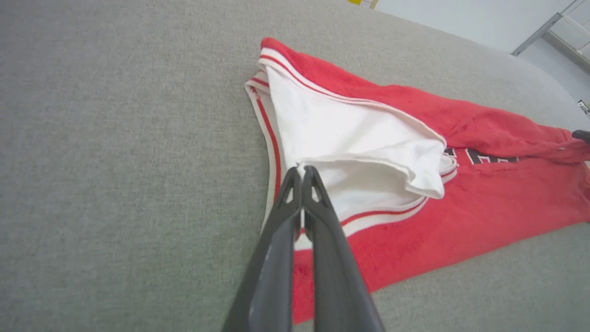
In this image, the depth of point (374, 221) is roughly 16 cm.
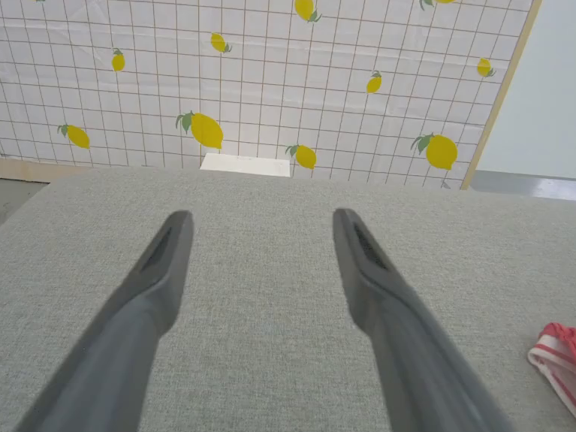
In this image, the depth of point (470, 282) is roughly 31 cm.
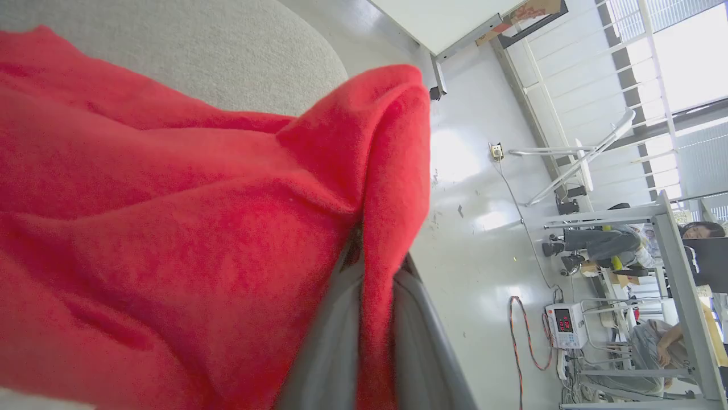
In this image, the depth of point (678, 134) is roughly 265 cm.
